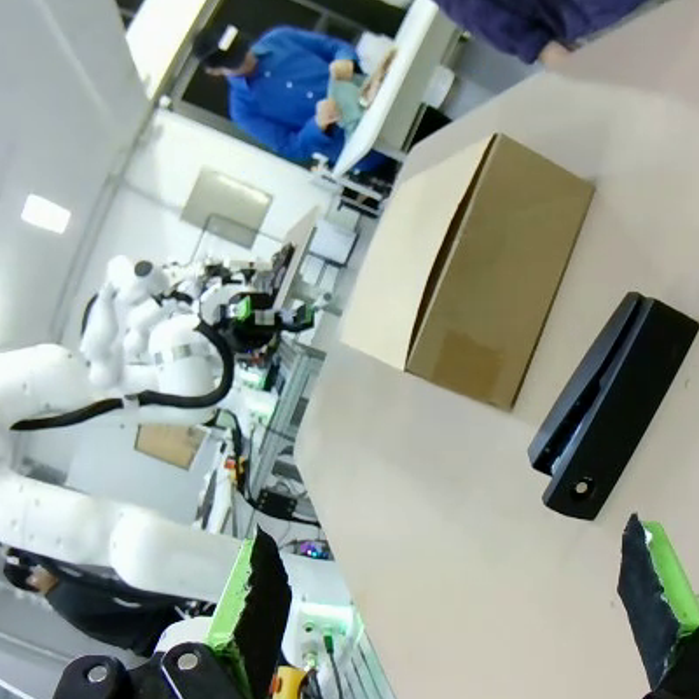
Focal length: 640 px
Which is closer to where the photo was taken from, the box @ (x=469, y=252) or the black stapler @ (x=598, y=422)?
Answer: the black stapler
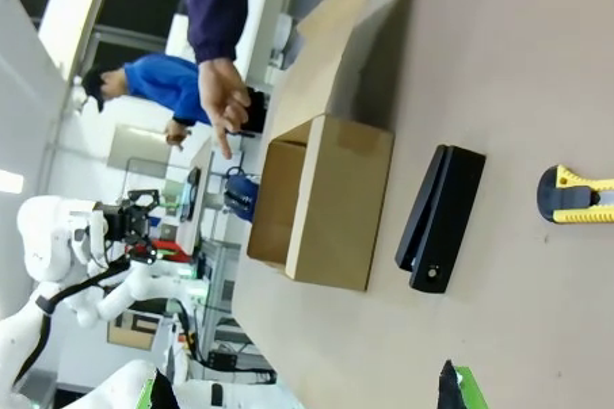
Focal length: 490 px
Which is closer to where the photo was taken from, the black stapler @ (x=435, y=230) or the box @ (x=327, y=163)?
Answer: the black stapler
